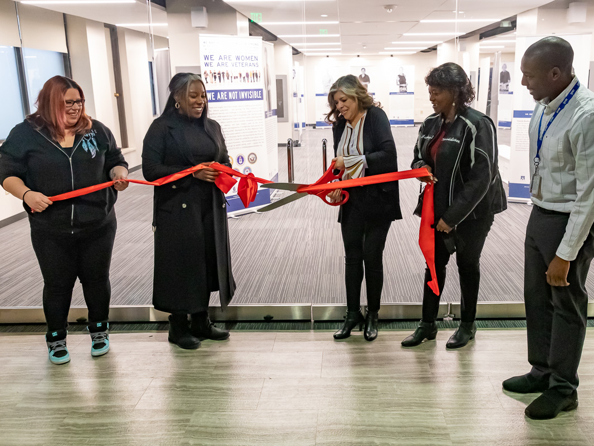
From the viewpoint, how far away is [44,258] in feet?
9.45

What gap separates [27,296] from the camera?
152 inches

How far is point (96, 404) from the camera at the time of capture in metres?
2.60

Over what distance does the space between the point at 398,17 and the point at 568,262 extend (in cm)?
285

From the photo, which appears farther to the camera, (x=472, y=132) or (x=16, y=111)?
(x=16, y=111)

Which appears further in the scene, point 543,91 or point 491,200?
point 491,200

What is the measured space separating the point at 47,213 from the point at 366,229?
6.11 feet

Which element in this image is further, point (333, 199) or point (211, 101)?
point (211, 101)

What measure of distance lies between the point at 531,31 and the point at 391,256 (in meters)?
2.56

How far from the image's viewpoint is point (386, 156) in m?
2.83

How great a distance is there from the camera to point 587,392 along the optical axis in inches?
100

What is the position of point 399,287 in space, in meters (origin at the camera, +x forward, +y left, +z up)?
(3.90, -0.82, -0.52)

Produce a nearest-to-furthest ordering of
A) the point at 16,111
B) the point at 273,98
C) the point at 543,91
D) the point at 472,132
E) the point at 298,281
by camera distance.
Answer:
the point at 543,91
the point at 472,132
the point at 16,111
the point at 298,281
the point at 273,98

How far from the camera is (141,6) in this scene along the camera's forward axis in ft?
12.2

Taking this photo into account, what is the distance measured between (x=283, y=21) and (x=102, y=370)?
355 centimetres

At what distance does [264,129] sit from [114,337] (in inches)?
138

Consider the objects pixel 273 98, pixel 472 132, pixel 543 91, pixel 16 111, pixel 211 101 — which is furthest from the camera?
pixel 273 98

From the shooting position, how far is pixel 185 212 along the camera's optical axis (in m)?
2.98

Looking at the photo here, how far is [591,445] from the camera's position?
2127 millimetres

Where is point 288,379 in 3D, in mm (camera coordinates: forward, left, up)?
(2777, 50, -892)

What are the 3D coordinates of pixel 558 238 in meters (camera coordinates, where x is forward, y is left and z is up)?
(2.17, -1.18, -0.07)

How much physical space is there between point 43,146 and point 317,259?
259cm

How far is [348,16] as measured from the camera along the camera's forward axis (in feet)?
14.1
